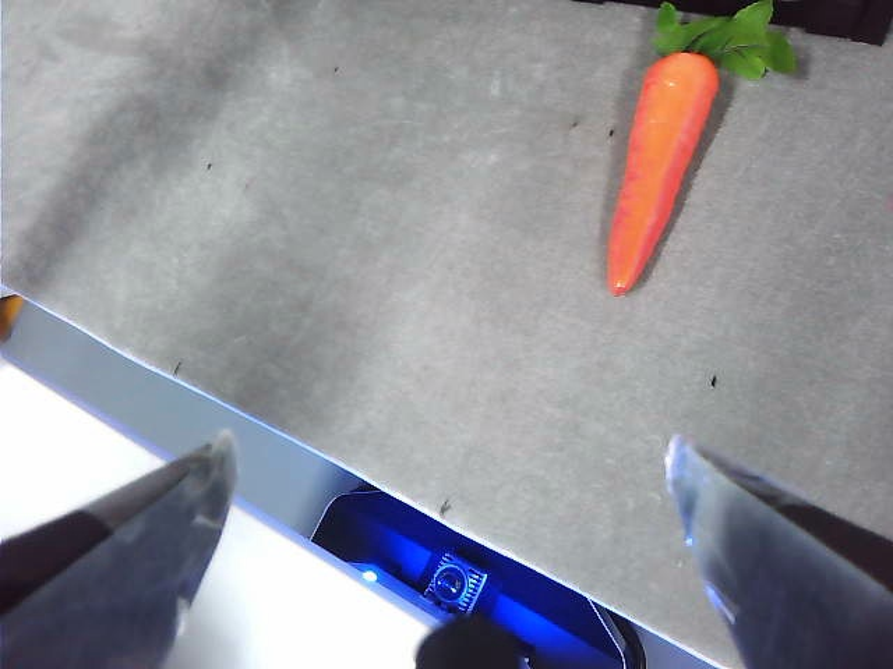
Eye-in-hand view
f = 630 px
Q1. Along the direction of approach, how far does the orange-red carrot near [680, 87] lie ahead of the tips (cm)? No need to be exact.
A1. Around 25 cm to go.

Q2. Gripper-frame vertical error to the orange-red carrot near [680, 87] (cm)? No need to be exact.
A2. Move the gripper 7 cm up.

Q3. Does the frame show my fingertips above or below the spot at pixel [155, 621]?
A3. The fingertips appear above the spot at pixel [155, 621] in the frame.

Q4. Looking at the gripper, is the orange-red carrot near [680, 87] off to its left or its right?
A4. Right!

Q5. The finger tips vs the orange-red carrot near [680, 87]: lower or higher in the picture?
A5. In the picture, the finger tips appear lower than the orange-red carrot near [680, 87].

